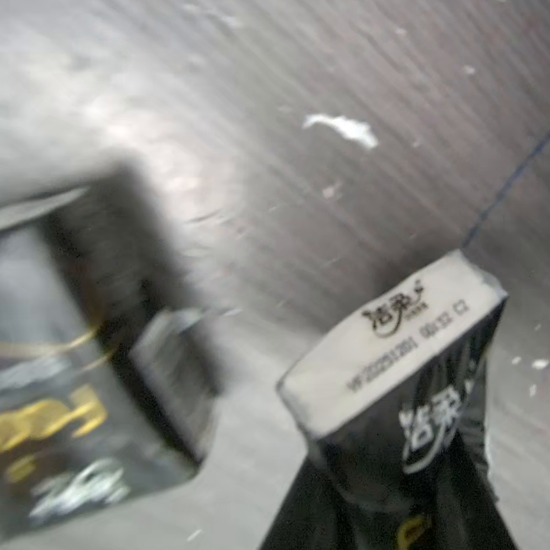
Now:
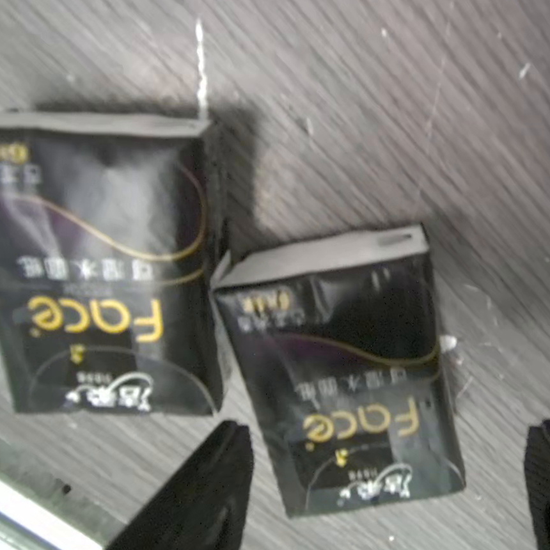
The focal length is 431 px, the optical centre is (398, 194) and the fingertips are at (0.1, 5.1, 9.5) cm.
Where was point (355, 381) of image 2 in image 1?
[1, 380]
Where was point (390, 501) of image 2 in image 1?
[102, 509]
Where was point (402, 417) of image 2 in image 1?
[78, 412]
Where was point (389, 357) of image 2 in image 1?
[33, 345]
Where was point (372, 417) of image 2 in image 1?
[38, 419]
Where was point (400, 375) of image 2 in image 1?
[59, 364]
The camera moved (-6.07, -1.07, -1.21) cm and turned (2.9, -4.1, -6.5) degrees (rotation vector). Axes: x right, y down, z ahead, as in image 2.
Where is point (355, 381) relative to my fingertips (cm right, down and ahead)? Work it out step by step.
In image 1: (1, 380)
Lens distortion: small
Corrected for the turn = (1, 380) rotated by (-2.9, 4.1, 6.5) degrees = (29, 351)
Parallax in x = 29 - 355 = -326 px
Pixels from centre = 29 - 398 = -369 px
Depth = (focal length * move right - pixels from centre * move ahead) / parallax = (431 * (-6.07) - (-369) * (-1.21)) / (-326) = (-2616.17 - 446.49) / (-326) = -3062.66 / (-326) = 9.4 cm
Right of the camera: about -0.9 cm
Down from the camera: about 3.8 cm
From the fingertips = (right, down, depth) - fingertips = (-0.9, 3.8, 9.4) - (0.1, 5.1, 9.5) = (-1.0, -1.3, -0.1) cm
Would closing now pinch that exact spot? maybe
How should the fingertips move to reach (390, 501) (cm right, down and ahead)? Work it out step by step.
In image 1: (102, 509)
Lens distortion: small
Corrected for the turn = (102, 509) rotated by (-2.9, 4.1, 6.5) degrees = (102, 493)
Parallax in x = 102 - 390 = -288 px
Pixels from centre = 102 - 398 = -296 px
Depth = (focal length * move right - pixels from centre * move ahead) / parallax = (431 * (-6.07) - (-296) * (-1.21)) / (-288) = (-2616.17 - 358.16) / (-288) = -2974.33 / (-288) = 10.3 cm
Right of the camera: about -0.2 cm
Down from the camera: about 6.9 cm
From the fingertips = (right, down, depth) - fingertips = (-0.2, 6.9, 10.3) - (0.1, 5.1, 9.5) = (-0.3, 1.8, 0.8) cm
Would closing now pinch that exact spot? no
